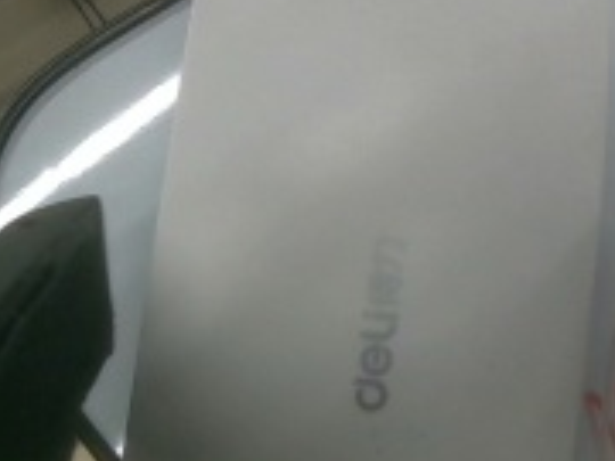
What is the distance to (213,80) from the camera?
0.306 feet

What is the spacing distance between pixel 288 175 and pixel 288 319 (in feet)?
0.059

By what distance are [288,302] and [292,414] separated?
0.54 inches

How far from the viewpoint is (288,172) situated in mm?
93

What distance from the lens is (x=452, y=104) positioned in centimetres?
9.5

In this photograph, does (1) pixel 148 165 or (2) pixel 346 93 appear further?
(1) pixel 148 165

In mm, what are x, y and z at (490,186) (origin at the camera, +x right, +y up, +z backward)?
(23, 6, -95)

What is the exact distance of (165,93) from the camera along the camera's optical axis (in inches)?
4.84

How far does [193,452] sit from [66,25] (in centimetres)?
124.4

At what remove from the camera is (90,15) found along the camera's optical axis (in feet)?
3.973

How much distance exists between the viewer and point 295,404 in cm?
9.3

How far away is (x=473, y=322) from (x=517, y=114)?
2.7cm

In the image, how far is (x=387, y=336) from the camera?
93 mm

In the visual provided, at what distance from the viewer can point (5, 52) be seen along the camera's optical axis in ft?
3.921

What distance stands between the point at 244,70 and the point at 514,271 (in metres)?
0.043

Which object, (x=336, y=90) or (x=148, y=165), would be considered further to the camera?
(x=148, y=165)

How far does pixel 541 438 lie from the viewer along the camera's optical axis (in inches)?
3.73

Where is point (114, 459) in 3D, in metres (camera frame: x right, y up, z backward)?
(-0.027, -0.032, -0.105)

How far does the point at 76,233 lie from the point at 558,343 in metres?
0.061

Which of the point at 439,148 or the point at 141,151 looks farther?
the point at 141,151

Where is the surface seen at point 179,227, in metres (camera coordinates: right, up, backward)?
(-0.016, 0.001, -0.093)
